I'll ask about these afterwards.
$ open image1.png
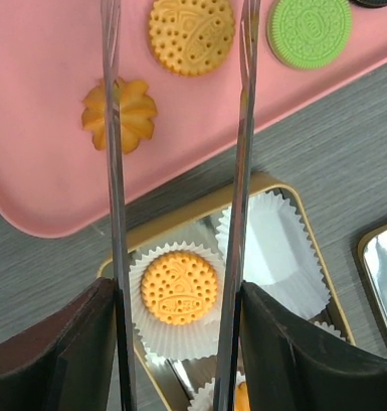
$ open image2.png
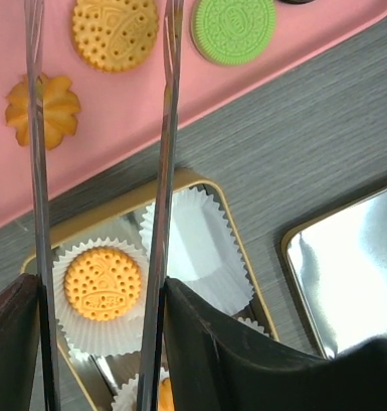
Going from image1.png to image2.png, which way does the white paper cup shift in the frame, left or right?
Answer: left
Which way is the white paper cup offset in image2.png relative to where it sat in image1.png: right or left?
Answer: left
